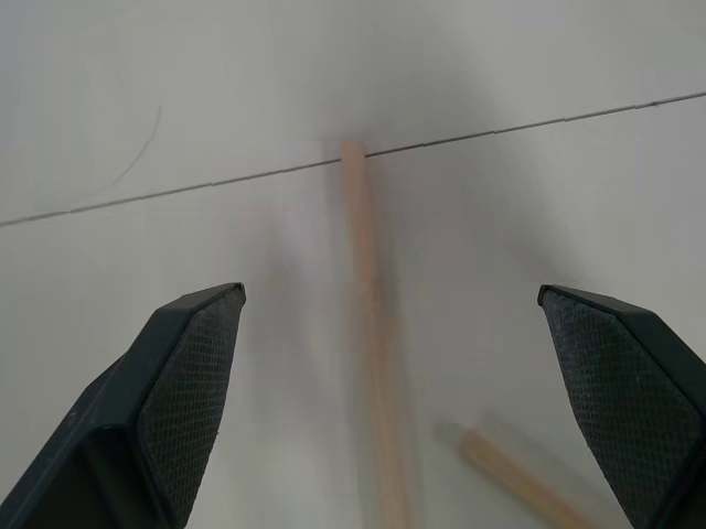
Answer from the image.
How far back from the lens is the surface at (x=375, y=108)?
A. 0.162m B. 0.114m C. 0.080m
A

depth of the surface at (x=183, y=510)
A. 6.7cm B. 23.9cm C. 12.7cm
A

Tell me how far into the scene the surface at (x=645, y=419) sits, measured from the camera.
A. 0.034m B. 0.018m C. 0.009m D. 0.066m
D

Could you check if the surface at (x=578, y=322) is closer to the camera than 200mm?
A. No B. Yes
B

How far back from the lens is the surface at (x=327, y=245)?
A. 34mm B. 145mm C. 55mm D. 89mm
B

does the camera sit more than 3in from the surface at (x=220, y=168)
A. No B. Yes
B

